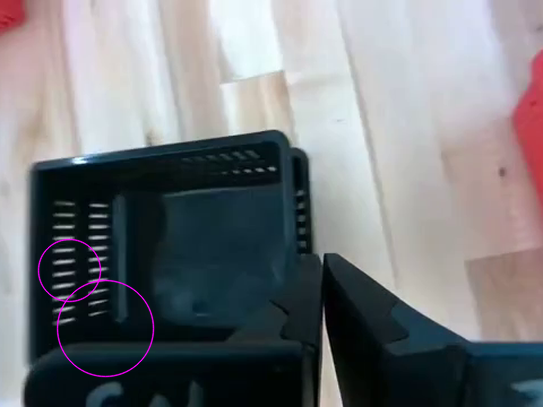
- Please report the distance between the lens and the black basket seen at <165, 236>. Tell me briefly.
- Estimated at 9.7 in.
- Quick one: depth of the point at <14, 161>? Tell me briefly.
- Maybe 10.8 in.
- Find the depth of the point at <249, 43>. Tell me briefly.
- Roughly 9.8 in from the viewpoint.
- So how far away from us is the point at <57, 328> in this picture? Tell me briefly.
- Somewhere near 7.9 in.
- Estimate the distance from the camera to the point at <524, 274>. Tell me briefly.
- Depth: 8.3 in.
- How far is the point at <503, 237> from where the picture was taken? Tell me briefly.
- Roughly 8.4 in from the viewpoint.
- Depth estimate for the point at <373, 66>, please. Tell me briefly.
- Roughly 9.2 in.
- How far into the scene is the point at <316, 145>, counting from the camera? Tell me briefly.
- Depth: 9.3 in.
